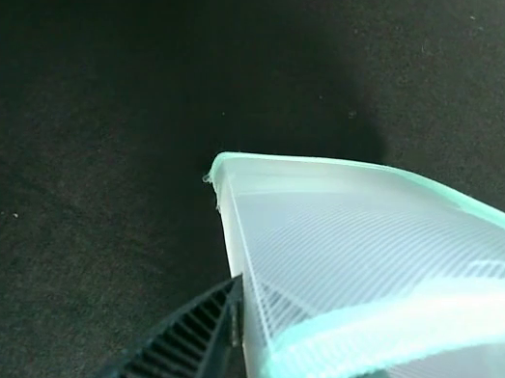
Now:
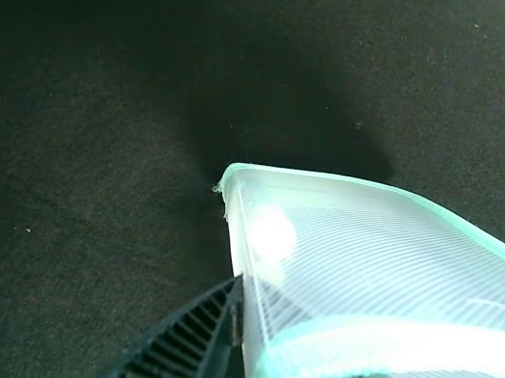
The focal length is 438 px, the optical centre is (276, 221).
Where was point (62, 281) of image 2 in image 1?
[49, 267]
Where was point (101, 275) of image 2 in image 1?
[90, 262]
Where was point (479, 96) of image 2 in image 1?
[473, 89]
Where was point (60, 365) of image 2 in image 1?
[47, 352]
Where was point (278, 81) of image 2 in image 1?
[271, 69]
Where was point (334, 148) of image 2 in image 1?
[327, 138]
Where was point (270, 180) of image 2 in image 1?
[261, 169]
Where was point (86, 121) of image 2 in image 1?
[76, 106]
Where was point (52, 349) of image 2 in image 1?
[39, 336]
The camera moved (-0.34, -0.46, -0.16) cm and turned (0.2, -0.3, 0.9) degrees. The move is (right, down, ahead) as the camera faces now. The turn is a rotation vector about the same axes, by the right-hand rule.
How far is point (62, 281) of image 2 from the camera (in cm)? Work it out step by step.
Same point in image 1: (49, 267)
Lens distortion: small
Without the rotation = (49, 267) rotated by (-0.2, 0.3, -0.9) degrees = (53, 272)
Shift in x = 53 - 62 = -9 px, too small to triangulate
Estimated depth ≈ 22.6 cm
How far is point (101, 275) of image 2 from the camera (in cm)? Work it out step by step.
Same point in image 1: (90, 262)
Lens distortion: small
Without the rotation = (90, 262) rotated by (-0.2, 0.3, -0.9) degrees = (93, 266)
Shift in y = 266 - 275 = -9 px, too small to triangulate
Estimated depth ≈ 22.8 cm
